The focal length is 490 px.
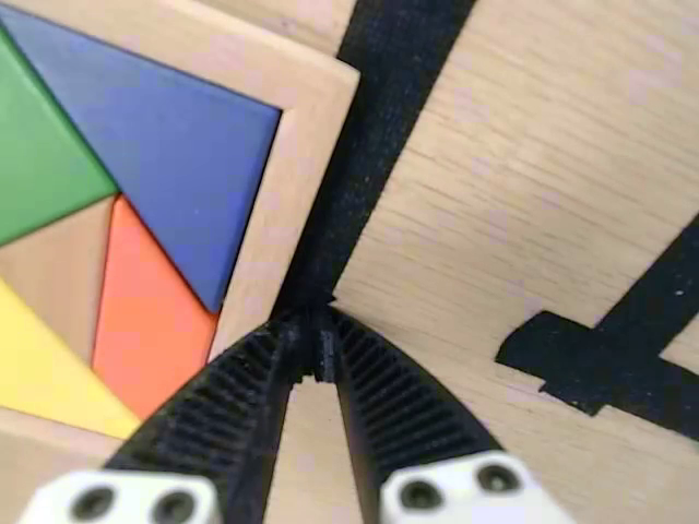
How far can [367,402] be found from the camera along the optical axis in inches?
3.68

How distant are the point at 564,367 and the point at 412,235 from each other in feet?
0.18

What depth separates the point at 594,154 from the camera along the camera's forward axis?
96 mm

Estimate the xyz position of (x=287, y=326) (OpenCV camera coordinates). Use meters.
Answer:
(-0.013, 0.016, 0.111)

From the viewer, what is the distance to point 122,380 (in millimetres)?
125

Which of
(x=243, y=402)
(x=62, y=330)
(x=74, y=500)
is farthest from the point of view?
(x=62, y=330)

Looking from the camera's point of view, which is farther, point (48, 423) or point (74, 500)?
point (48, 423)

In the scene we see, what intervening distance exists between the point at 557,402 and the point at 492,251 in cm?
5.1

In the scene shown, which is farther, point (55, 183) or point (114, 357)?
point (114, 357)

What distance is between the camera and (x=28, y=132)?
9.1 cm

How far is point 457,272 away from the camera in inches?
4.39

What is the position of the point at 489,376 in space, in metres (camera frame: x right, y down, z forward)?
(0.037, 0.031, 0.127)

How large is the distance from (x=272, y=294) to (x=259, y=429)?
0.106ft

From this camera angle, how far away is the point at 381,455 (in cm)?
8.3

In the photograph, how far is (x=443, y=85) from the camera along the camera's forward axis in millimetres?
91

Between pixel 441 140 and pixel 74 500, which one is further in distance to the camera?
pixel 441 140

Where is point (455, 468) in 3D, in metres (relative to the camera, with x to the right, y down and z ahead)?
(0.017, 0.033, 0.076)

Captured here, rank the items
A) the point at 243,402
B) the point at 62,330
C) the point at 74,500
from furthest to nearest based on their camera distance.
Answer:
1. the point at 62,330
2. the point at 243,402
3. the point at 74,500

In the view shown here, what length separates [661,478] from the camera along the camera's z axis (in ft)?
0.47

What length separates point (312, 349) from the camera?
0.12 metres

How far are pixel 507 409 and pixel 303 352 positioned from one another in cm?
5.9

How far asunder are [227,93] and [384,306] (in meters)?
0.06

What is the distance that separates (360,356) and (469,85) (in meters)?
0.06
